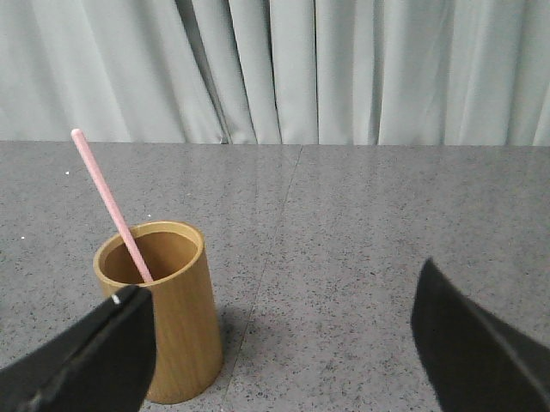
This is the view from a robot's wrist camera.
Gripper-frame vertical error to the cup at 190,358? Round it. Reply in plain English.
The up/down move of the end effector in its own frame that lines it up with the cup at 190,358 is 0.17 m down.

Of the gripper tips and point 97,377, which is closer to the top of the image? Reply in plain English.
The gripper tips are closer to the top edge than point 97,377.

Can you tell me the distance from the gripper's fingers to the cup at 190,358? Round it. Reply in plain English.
The gap from the gripper tips to the cup at 190,358 is around 0.25 m.

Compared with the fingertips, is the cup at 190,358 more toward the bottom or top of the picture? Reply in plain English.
The cup at 190,358 is nearer the bottom of the picture than the fingertips.

